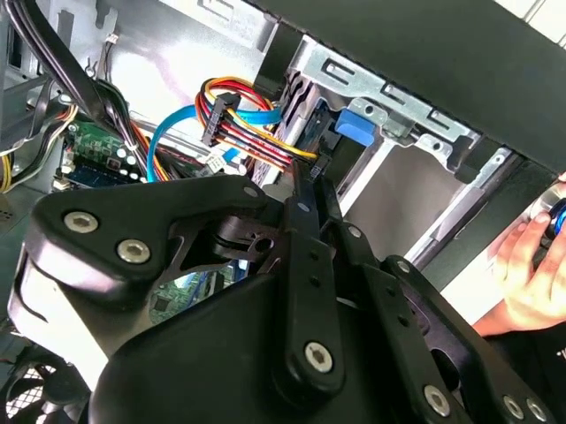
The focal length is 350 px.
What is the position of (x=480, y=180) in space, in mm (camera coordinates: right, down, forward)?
(87, -13, 152)

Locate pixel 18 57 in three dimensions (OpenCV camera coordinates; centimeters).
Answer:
(-20.0, -11.6, 26.3)

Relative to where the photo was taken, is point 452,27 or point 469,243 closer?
point 452,27

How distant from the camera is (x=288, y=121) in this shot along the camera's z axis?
0.619ft

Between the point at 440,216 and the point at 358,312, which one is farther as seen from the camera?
the point at 440,216

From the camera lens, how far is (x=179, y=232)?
0.090 metres

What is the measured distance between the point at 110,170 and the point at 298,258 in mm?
273

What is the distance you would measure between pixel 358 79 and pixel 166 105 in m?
0.218

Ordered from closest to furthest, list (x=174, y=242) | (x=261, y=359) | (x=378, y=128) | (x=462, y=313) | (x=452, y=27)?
1. (x=261, y=359)
2. (x=174, y=242)
3. (x=452, y=27)
4. (x=378, y=128)
5. (x=462, y=313)

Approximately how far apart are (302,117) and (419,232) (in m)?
0.081

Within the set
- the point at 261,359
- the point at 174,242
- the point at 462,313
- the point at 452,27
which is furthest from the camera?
the point at 462,313

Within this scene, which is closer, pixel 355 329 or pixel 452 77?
pixel 355 329

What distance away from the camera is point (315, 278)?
8.5cm

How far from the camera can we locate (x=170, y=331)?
0.064 m

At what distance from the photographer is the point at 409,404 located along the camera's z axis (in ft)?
0.211

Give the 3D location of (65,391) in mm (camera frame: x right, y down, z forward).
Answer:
(-202, 171, 324)

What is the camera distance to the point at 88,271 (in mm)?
65

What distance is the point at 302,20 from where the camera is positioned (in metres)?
0.114

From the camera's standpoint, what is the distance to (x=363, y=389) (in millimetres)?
72

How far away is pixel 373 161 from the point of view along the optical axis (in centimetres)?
16.1

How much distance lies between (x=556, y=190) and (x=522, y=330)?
269 mm

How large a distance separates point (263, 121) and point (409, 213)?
10.8 centimetres

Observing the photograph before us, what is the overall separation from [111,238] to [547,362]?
1.999 feet
